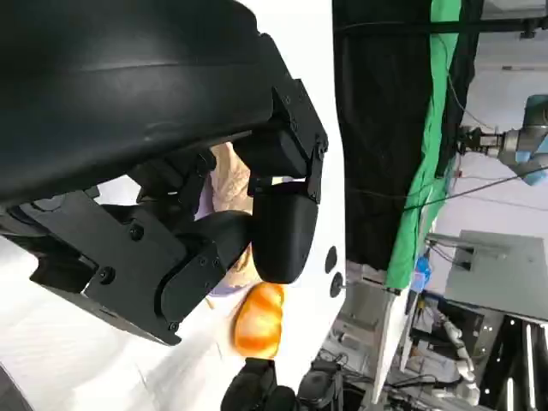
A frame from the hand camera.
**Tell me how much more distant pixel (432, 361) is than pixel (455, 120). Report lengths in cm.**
Approx. 263.3 centimetres.

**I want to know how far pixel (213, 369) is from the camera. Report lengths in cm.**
Approx. 38.3 centimetres.

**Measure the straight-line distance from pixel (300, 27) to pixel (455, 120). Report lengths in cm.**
Approx. 95.2 centimetres.

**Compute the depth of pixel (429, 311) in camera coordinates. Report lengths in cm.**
Approx. 262.0 centimetres.

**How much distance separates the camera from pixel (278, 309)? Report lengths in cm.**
Approx. 42.0 centimetres.

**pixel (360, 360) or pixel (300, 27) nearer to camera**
Pixel (300, 27).

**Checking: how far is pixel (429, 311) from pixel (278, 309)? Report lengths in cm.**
Approx. 259.0 centimetres.

